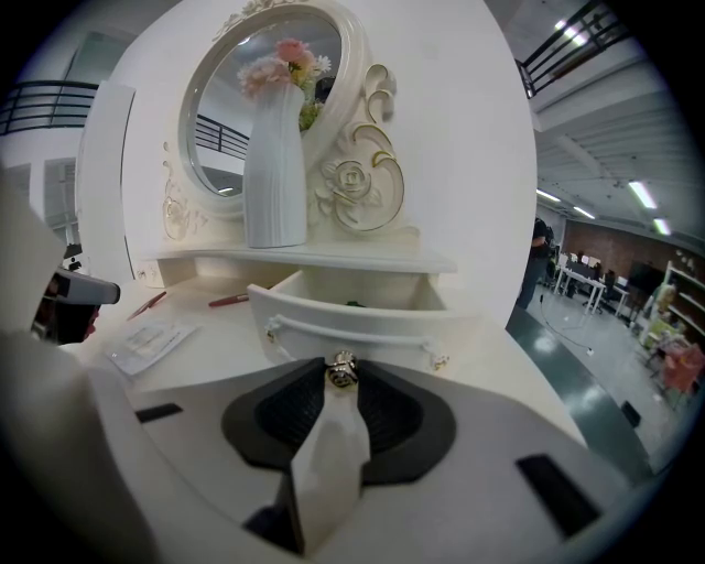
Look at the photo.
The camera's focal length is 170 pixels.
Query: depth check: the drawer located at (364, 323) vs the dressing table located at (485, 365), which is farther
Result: the dressing table
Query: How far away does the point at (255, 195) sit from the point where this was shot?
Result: around 18.1 centimeters
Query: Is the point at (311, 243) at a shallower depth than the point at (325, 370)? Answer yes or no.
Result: no
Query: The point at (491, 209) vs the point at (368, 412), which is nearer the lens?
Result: the point at (368, 412)
